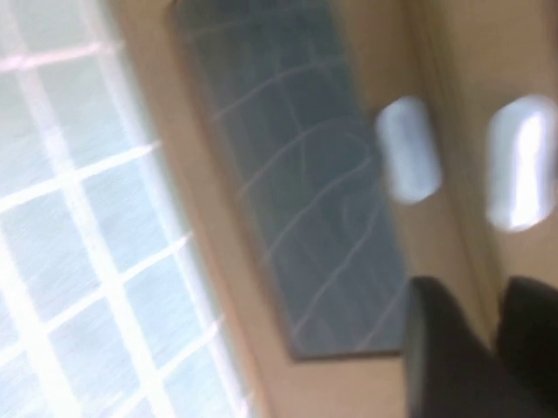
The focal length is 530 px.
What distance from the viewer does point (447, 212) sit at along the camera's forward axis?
0.677 feet

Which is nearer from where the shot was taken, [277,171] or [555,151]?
[555,151]

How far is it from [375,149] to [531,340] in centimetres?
12.5

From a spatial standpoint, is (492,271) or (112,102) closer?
(492,271)

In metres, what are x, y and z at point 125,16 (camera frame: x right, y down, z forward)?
(-0.068, -0.092, 0.247)

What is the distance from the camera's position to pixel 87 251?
0.23 m

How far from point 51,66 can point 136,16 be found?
0.05 metres

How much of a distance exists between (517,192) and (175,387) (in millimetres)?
173

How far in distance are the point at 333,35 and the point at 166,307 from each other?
0.15 meters

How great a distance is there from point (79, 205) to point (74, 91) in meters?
0.05

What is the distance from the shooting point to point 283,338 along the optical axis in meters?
0.27

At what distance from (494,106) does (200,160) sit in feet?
0.44

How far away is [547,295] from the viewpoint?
0.10 m

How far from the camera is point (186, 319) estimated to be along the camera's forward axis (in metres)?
0.27

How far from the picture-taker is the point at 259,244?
0.848 feet

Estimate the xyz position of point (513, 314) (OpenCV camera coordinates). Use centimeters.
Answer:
(4.9, 2.1, 10.9)

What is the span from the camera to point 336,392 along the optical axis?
0.868 feet

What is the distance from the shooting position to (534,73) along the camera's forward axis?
0.17m

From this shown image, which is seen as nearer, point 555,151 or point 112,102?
point 555,151

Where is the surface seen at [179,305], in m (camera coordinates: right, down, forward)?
(-0.046, 0.045, 0.263)

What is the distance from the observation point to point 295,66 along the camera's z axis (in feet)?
0.72
